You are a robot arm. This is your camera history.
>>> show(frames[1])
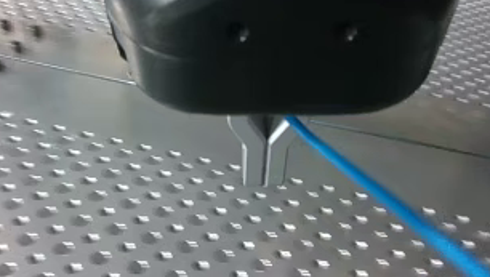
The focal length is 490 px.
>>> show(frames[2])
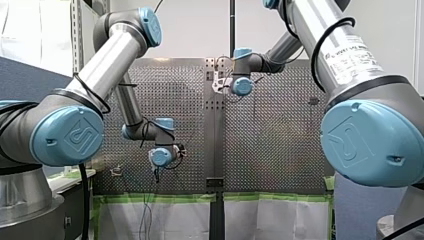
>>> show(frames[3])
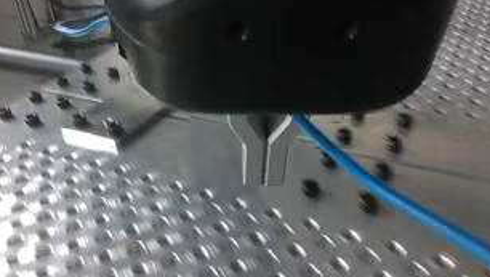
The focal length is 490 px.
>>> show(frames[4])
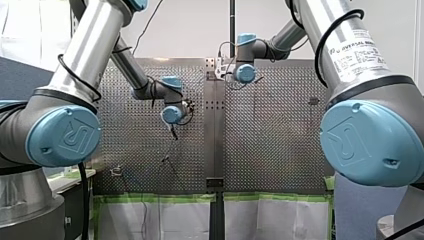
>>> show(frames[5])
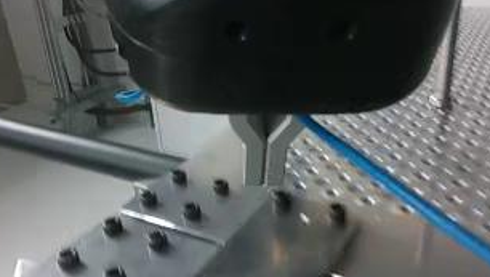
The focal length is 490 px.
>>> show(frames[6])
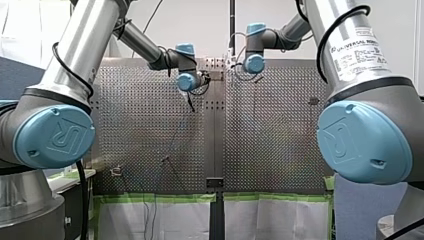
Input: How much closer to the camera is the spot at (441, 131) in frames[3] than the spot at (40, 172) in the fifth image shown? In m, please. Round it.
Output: 1.54m.
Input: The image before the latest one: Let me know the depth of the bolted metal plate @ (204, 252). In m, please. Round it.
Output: 0.23m.
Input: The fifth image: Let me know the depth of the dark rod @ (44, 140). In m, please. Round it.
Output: 0.45m.
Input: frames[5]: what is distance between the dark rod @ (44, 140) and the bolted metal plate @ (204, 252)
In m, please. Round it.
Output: 0.28m.
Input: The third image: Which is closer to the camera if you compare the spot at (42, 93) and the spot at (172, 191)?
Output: The spot at (172, 191).
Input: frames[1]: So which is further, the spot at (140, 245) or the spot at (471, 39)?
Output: The spot at (471, 39).
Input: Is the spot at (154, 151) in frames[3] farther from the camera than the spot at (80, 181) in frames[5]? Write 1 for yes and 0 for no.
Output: 0
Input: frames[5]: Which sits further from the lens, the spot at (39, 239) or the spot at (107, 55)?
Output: The spot at (107, 55).
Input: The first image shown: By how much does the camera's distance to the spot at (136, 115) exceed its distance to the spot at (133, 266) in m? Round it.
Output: 0.10m.
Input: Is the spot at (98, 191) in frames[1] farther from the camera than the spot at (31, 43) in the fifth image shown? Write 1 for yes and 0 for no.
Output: 0
